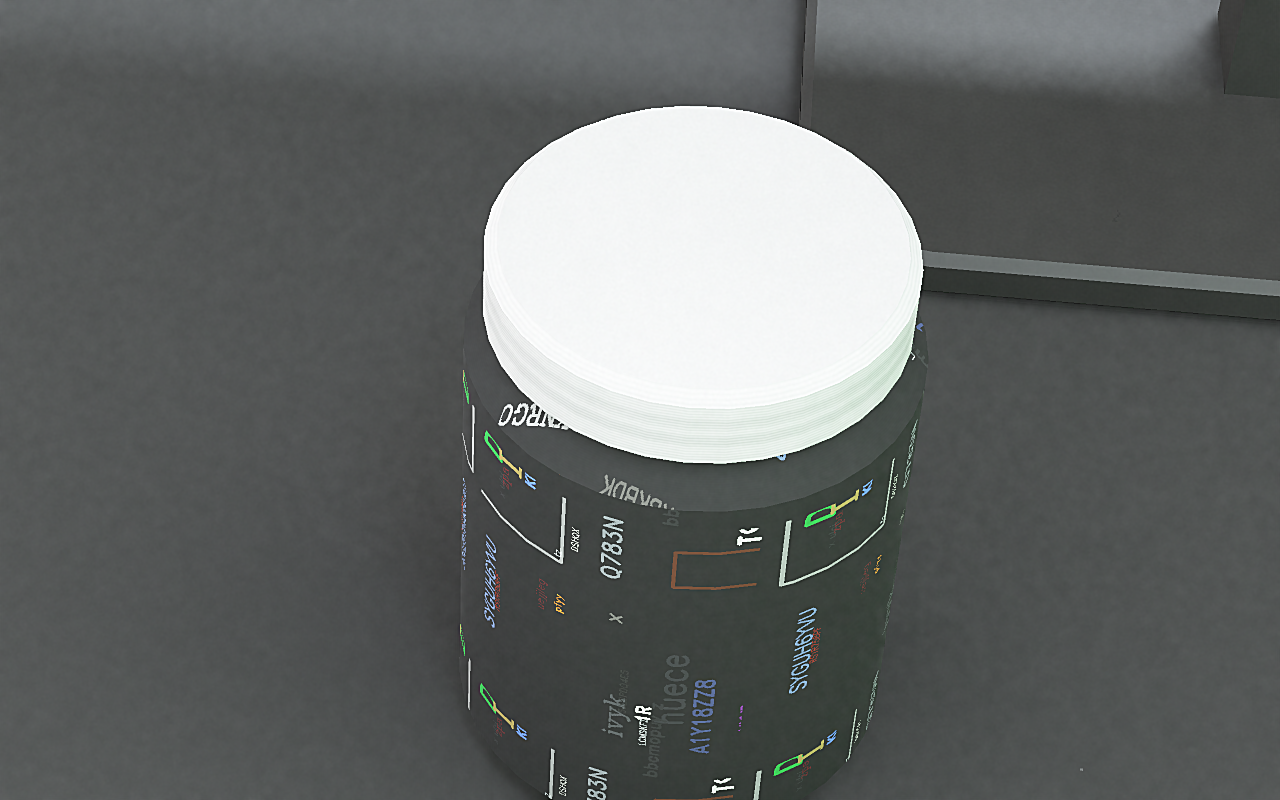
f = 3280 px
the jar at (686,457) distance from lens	45.9 centimeters.
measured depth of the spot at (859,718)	52.3 centimeters.
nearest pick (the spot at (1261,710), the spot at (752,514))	The spot at (752,514).
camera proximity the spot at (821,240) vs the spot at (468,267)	The spot at (821,240).
